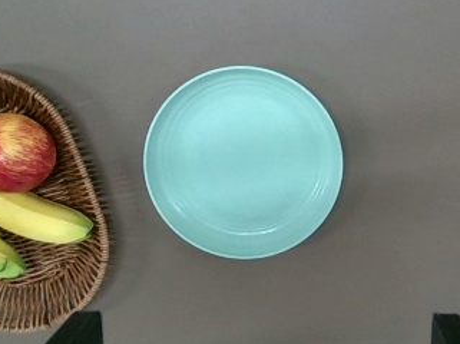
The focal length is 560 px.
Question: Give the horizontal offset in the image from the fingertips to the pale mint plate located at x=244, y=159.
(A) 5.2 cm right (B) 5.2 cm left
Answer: (B) 5.2 cm left

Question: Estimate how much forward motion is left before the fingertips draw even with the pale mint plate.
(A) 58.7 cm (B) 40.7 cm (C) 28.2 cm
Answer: (B) 40.7 cm

